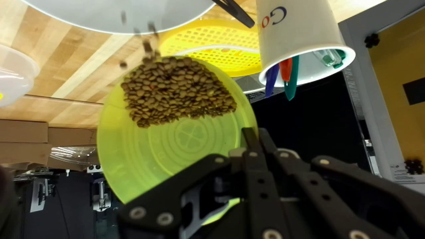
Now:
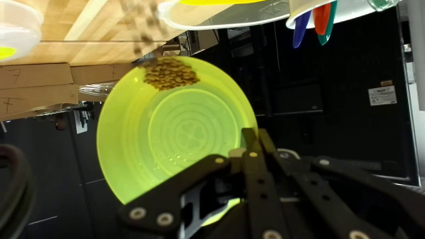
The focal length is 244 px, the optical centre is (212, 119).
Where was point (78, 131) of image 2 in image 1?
[32, 210]
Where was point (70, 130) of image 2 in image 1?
[23, 208]
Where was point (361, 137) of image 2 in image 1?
hidden
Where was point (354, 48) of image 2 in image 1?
[321, 133]
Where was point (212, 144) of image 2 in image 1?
hidden
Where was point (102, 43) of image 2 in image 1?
[88, 104]
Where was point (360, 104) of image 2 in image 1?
hidden
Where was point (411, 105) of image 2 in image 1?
hidden
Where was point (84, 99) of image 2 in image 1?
[52, 164]
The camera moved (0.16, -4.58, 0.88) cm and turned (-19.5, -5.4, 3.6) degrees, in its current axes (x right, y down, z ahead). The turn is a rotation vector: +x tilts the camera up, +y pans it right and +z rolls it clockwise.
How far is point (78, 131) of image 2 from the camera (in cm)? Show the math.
Match in image 1: (32, 210)
Lens distortion: small
Corrected for the turn = (32, 210) rotated by (19.5, 5.4, -3.6) degrees = (78, 129)
Parallax in y = 129 - 131 = -2 px, too small to triangulate
Depth by eye ≈ 512.1 cm
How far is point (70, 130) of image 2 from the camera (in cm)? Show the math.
Match in image 1: (23, 208)
Lens distortion: small
Corrected for the turn = (23, 208) rotated by (19.5, 5.4, -3.6) degrees = (71, 128)
Parallax in y = 128 - 130 = -2 px, too small to triangulate
Depth by eye ≈ 506.1 cm
